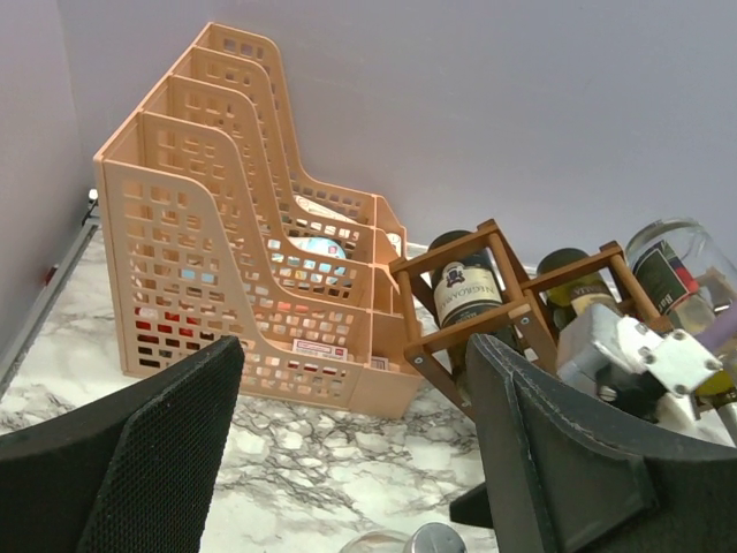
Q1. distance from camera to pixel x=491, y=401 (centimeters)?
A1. around 12.0 centimeters

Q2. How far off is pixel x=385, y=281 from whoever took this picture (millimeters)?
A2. around 644 millimeters

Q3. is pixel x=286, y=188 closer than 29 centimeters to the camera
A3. no

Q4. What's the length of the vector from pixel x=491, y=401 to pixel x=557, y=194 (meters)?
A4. around 0.741 meters

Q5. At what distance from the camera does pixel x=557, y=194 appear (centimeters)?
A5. around 79.0 centimeters

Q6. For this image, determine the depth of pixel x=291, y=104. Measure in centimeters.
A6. around 67.7 centimeters

